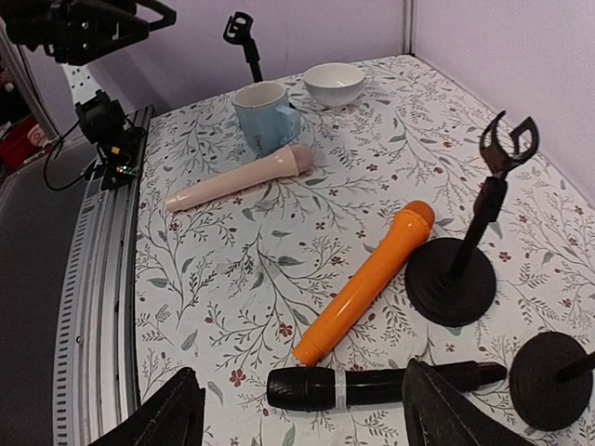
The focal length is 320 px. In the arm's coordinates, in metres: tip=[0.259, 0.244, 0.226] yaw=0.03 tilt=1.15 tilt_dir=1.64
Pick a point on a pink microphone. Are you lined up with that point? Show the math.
Pink microphone: pixel (292, 160)
Spot straight below the gripper: (326, 423)
Gap right in the image ≈ -0.025 m
Gap up in the image ≈ 0.334 m
Image right, in the arm's axes = (cos(yaw), sin(yaw)) = (cos(0.03), sin(0.03)) = (1.000, 0.030)
Image up, in the arm's axes = (-sin(yaw), cos(yaw)) = (-0.030, 1.000)
Move = gap right × image right + gap up × image up = -0.025 × (1.000, 0.030) + 0.334 × (-0.030, 1.000) = (-0.035, 0.333) m
Target = tip + move = (0.259, 0.244) + (-0.035, 0.333) = (0.224, 0.577) m
Distance to move = √((-0.035)² + 0.333²) = 0.335 m
Lined up (within 0.02 m)? 0.335 ≥ 0.02, so no
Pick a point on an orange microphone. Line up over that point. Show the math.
Orange microphone: pixel (410, 231)
Spot straight below the gripper: (326, 423)
Gap right in the image ≈ 0.109 m
Gap up in the image ≈ 0.191 m
Image right, in the arm's axes = (cos(yaw), sin(yaw)) = (cos(0.03), sin(0.03)) = (1.000, 0.030)
Image up, in the arm's axes = (-sin(yaw), cos(yaw)) = (-0.030, 1.000)
Move = gap right × image right + gap up × image up = 0.109 × (1.000, 0.030) + 0.191 × (-0.030, 1.000) = (0.103, 0.194) m
Target = tip + move = (0.259, 0.244) + (0.103, 0.194) = (0.362, 0.438) m
Distance to move = √(0.103² + 0.194²) = 0.220 m
Lined up before moving (within 0.02 m)? 0.220 ≥ 0.02, so no
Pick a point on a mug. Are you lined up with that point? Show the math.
Mug: pixel (270, 124)
Spot straight below the gripper: (326, 423)
Gap right in the image ≈ -0.054 m
Gap up in the image ≈ 0.378 m
Image right, in the arm's axes = (cos(yaw), sin(yaw)) = (cos(0.03), sin(0.03)) = (1.000, 0.030)
Image up, in the arm's axes = (-sin(yaw), cos(yaw)) = (-0.030, 1.000)
Move = gap right × image right + gap up × image up = -0.054 × (1.000, 0.030) + 0.378 × (-0.030, 1.000) = (-0.065, 0.376) m
Target = tip + move = (0.259, 0.244) + (-0.065, 0.376) = (0.194, 0.620) m
Distance to move = √((-0.065)² + 0.376²) = 0.382 m
Lined up (within 0.02 m)? 0.382 ≥ 0.02, so no
